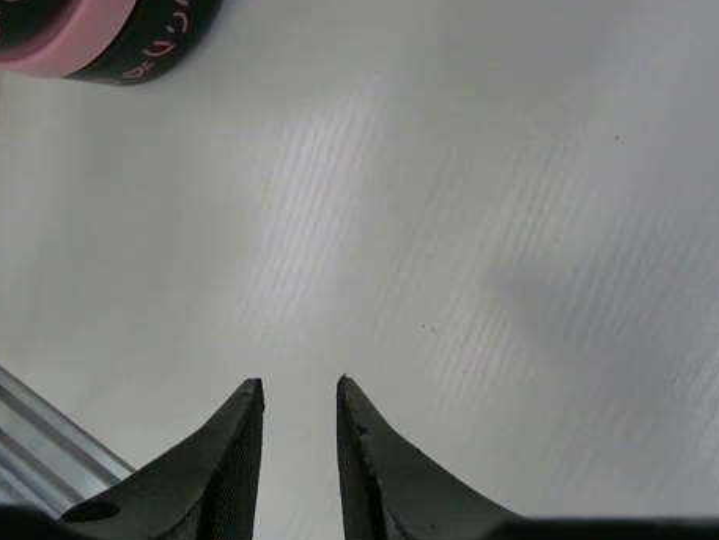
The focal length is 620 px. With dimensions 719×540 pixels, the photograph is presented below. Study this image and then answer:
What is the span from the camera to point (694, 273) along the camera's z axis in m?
0.21

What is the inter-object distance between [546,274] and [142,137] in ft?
0.68

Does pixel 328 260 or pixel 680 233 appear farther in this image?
pixel 328 260

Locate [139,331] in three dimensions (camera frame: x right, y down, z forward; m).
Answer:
(-0.120, 0.033, 0.326)

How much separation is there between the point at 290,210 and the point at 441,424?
114 millimetres

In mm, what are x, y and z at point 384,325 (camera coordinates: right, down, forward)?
(10, 24, 264)

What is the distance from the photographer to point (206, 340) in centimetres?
30.6

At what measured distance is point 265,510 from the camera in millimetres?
302

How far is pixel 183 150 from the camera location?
0.986 feet

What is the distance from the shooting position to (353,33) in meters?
0.26

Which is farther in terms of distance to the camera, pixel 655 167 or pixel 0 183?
pixel 0 183

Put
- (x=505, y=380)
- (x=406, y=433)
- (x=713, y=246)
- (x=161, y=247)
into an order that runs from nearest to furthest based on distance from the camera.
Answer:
(x=713, y=246)
(x=505, y=380)
(x=406, y=433)
(x=161, y=247)

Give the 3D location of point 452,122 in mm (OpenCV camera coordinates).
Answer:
(35, -57, 245)

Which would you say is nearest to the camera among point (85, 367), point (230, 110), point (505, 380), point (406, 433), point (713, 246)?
point (713, 246)

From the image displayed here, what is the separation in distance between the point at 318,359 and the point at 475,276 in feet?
0.27

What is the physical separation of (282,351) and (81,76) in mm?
151

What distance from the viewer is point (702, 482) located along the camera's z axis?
219 mm

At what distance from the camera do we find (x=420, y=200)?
253 millimetres

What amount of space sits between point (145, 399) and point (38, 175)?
0.14 metres

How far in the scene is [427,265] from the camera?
10.00 inches

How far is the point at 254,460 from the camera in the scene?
12.3 centimetres

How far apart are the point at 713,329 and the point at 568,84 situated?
3.84 inches

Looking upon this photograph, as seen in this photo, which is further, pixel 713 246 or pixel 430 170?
pixel 430 170
